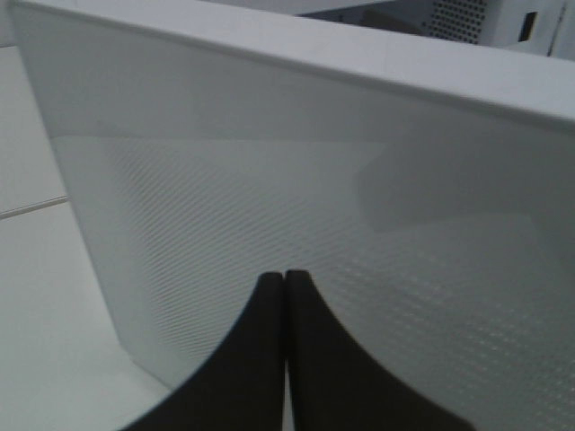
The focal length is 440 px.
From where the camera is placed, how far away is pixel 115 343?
1.134 feet

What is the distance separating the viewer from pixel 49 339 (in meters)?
0.352

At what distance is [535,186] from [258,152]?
0.261ft

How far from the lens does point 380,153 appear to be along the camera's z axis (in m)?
0.119

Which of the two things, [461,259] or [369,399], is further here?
[461,259]

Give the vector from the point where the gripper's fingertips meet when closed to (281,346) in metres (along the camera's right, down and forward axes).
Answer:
(-0.001, 0.000, -0.027)

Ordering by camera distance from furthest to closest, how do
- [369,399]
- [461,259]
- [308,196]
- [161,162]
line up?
[161,162] > [308,196] > [461,259] > [369,399]

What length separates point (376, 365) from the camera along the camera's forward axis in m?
0.074

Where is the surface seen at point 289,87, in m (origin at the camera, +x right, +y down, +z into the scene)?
(0.001, -0.031, 0.125)

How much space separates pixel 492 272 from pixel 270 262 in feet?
0.263

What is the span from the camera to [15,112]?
2.310 feet

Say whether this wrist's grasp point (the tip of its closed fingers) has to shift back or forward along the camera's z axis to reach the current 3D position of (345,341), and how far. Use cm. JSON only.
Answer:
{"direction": "back", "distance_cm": 3.8}

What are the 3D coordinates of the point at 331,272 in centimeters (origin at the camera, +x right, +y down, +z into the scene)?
(1.6, 2.7, 15.3)

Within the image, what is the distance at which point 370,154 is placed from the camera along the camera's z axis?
0.120 meters

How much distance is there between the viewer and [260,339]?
84mm

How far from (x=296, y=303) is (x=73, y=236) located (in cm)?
41.8

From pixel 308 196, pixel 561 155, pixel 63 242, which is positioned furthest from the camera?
pixel 63 242

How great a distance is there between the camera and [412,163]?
115 mm

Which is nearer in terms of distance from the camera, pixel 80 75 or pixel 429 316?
pixel 429 316

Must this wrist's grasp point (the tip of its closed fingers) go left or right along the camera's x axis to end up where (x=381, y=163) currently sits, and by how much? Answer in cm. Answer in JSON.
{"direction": "right", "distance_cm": 2.6}

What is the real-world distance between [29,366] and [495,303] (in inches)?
13.37

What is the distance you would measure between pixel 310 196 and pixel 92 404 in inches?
10.23

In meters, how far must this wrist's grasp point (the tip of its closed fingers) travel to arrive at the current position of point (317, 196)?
0.038

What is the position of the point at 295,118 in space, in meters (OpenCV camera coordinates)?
(0.003, -0.023, 0.129)

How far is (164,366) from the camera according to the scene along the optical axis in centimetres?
29.4

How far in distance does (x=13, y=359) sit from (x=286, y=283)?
324 mm

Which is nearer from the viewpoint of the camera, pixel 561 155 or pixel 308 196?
pixel 561 155
